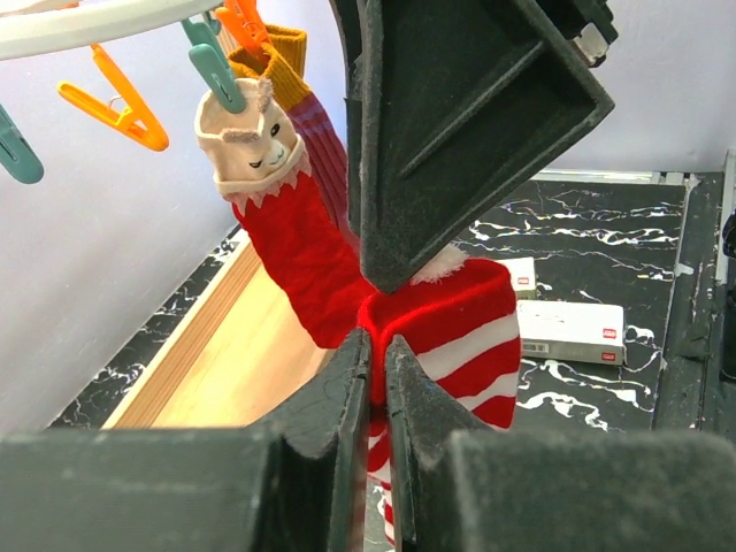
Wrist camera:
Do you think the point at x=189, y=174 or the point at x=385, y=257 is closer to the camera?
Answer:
the point at x=385, y=257
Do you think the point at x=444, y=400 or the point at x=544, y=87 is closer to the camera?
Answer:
the point at x=444, y=400
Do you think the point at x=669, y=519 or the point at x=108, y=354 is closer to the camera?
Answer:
the point at x=669, y=519
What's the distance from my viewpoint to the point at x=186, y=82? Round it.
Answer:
about 81 centimetres
